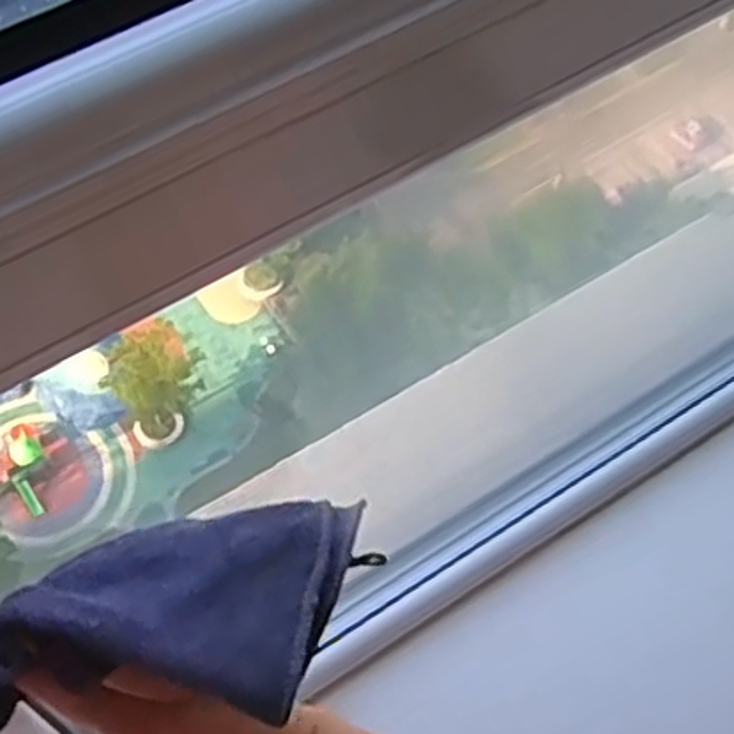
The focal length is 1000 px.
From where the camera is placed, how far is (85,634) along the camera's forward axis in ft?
1.032

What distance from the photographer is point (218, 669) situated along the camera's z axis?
0.326 m

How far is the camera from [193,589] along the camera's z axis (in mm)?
336

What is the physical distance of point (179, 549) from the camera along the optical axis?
1.125 feet

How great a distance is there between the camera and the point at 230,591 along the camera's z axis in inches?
13.38

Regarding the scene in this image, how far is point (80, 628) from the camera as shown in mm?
314

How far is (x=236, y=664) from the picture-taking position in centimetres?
32.8
